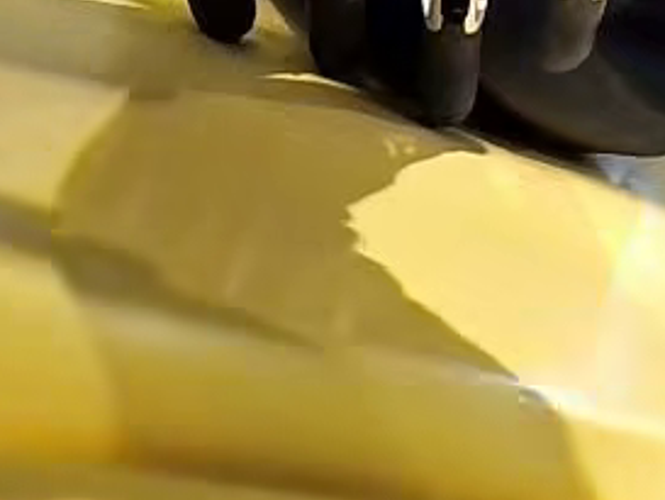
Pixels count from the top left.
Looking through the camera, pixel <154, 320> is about 0.091m away.
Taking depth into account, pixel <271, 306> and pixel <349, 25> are 0.089m apart.
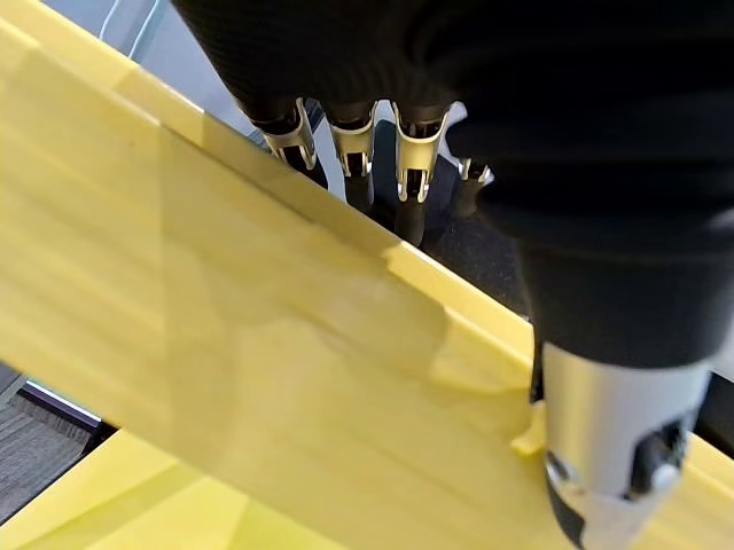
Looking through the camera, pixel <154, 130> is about 0.081m away.
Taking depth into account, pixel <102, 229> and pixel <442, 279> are 0.087m apart.
